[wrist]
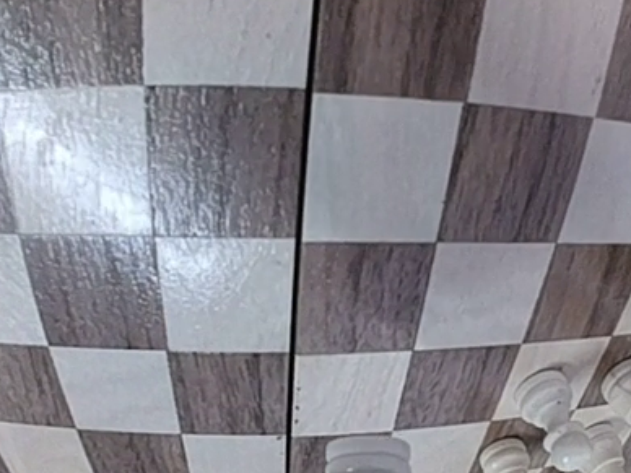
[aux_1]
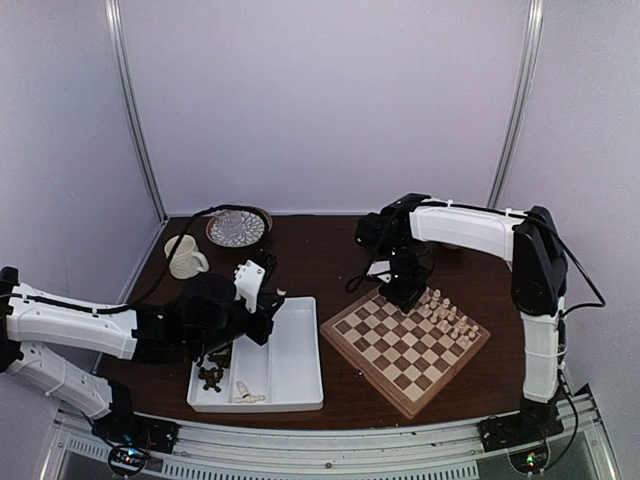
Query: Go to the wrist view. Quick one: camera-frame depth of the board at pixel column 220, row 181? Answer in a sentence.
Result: Relative to the camera, the board at pixel column 220, row 181 sits at a depth of 10.2 cm.
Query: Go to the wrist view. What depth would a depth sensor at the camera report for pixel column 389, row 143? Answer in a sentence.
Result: Measured from the camera, pixel column 389, row 143 is 10.1 cm away.
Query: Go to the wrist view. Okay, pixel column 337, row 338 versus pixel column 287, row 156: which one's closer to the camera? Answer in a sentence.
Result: From the camera's viewpoint, the closer of pixel column 337, row 338 and pixel column 287, row 156 is pixel column 287, row 156.
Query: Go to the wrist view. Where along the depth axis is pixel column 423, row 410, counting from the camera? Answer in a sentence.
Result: The distance from the camera to pixel column 423, row 410 comes out to 14.2 cm.
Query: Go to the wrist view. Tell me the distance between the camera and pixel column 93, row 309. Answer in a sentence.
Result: The range from the camera to pixel column 93, row 309 is 11.5 cm.
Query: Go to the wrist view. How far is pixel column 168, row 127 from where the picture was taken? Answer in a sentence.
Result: Measured from the camera, pixel column 168, row 127 is 9.5 cm away.
